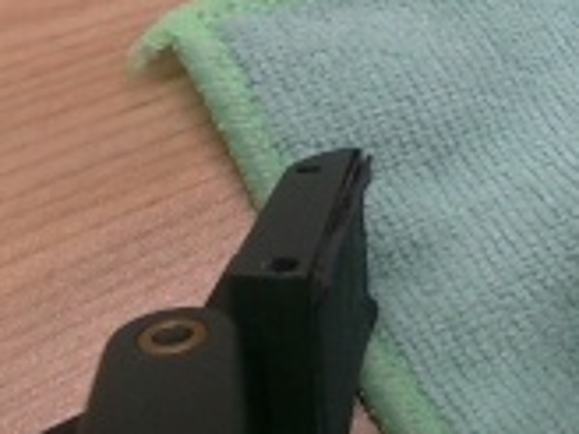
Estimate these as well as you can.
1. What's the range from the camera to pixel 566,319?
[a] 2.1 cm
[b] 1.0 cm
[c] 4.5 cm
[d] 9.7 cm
[d] 9.7 cm
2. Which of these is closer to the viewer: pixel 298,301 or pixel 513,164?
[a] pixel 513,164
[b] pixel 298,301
[b] pixel 298,301
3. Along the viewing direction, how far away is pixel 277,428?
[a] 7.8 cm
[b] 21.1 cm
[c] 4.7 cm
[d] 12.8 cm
[a] 7.8 cm
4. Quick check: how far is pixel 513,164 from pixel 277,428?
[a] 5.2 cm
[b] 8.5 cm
[a] 5.2 cm
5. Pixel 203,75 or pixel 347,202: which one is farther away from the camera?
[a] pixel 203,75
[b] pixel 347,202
[a] pixel 203,75
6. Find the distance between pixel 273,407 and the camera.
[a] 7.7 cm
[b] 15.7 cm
[a] 7.7 cm
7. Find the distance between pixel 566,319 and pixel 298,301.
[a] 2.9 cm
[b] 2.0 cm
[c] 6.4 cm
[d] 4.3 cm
[d] 4.3 cm
